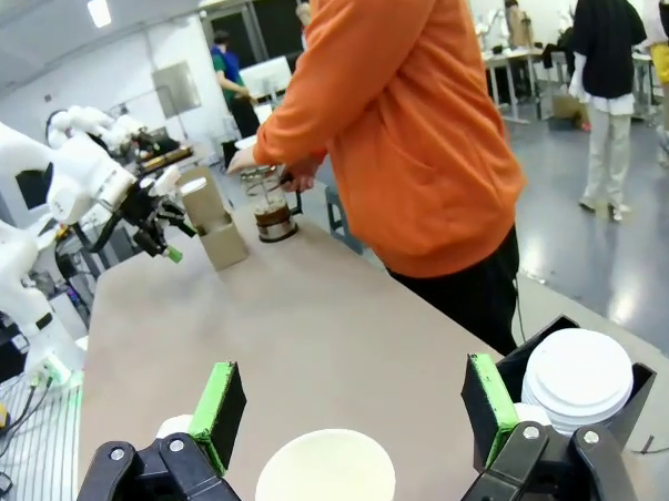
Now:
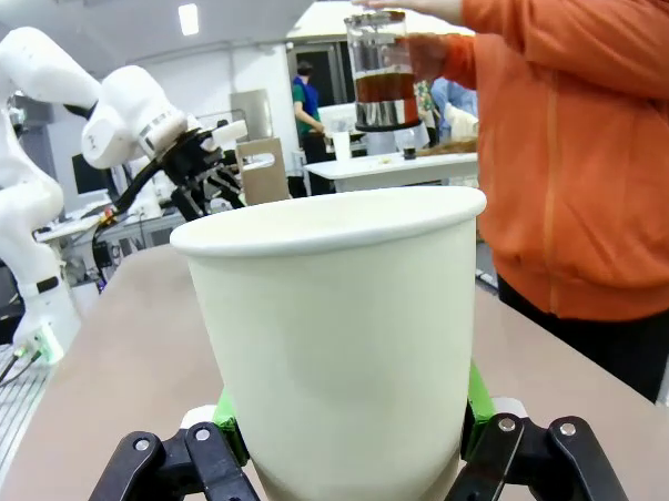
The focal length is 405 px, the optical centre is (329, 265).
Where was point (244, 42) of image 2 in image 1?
[158, 20]
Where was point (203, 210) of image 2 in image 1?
[159, 244]
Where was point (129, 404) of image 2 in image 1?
[147, 404]
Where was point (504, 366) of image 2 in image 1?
[389, 332]
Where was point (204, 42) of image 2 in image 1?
[118, 28]
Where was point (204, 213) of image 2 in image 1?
[161, 246]
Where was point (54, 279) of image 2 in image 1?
[49, 315]
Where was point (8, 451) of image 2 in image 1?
[55, 466]
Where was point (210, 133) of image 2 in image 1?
[153, 184]
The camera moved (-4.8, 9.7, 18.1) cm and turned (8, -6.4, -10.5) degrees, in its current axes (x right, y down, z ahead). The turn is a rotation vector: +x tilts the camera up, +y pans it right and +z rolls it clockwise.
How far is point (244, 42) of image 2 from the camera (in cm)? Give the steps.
Same point in image 1: (158, 20)
Lens distortion: too large to triangulate
Depth by eye: about 575.0 cm
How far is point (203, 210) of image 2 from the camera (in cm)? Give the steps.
Same point in image 1: (159, 244)
Lens distortion: too large to triangulate
Depth by eye: about 60.4 cm
